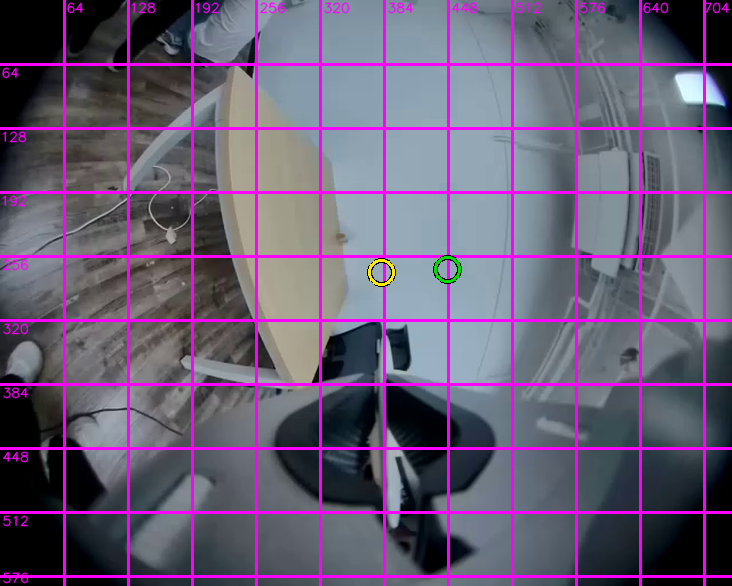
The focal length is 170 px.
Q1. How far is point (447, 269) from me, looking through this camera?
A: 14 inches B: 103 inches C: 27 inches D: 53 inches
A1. D

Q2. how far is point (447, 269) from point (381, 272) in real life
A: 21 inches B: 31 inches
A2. A

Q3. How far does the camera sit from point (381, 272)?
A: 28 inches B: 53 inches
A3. B

